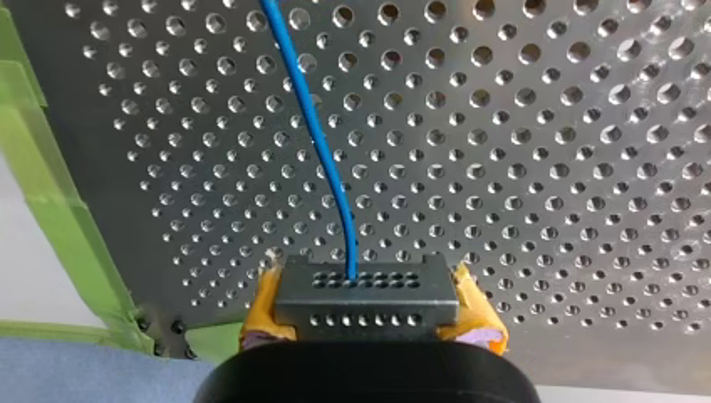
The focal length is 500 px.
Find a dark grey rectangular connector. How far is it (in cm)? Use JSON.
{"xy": [391, 306], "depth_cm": 11.2}
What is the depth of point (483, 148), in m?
0.25
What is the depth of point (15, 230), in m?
0.35
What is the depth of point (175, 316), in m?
0.37
